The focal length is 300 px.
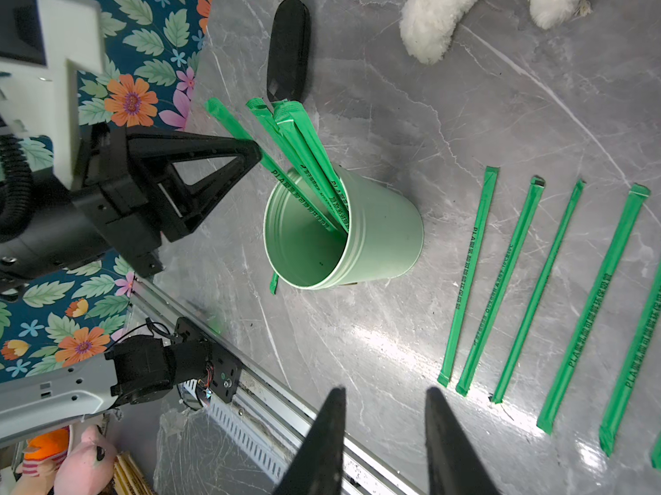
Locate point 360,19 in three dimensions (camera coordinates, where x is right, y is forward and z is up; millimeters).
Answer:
(46, 427, 315)

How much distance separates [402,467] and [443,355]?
14.2cm

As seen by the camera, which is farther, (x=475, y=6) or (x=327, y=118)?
(x=327, y=118)

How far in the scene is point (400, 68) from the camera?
38.3 cm

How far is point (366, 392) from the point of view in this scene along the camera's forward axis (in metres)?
0.398

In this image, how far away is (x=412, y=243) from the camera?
334 mm

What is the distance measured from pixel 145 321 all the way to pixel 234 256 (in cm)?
33.8

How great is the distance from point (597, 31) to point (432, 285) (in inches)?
11.58

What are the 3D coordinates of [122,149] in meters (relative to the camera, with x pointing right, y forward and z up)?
(-0.122, 0.198, 0.055)

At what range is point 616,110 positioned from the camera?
240 mm

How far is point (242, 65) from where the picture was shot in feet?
1.938

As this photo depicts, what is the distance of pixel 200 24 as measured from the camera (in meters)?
0.714

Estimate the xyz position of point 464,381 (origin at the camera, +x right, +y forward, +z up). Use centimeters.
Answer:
(15.0, 31.8, -13.9)

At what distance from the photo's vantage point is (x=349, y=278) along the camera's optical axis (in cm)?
27.1

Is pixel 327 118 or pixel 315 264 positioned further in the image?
pixel 327 118

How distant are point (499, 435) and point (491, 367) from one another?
0.063 meters

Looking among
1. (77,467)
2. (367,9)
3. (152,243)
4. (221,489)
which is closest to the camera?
(152,243)

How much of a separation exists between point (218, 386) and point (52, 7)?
0.537 m

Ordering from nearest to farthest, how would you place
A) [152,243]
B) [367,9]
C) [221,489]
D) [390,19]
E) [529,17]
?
[152,243] → [529,17] → [390,19] → [367,9] → [221,489]

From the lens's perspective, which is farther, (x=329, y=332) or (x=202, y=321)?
(x=202, y=321)

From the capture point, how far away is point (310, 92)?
0.482 metres

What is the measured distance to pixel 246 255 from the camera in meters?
0.560

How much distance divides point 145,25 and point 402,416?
0.816m
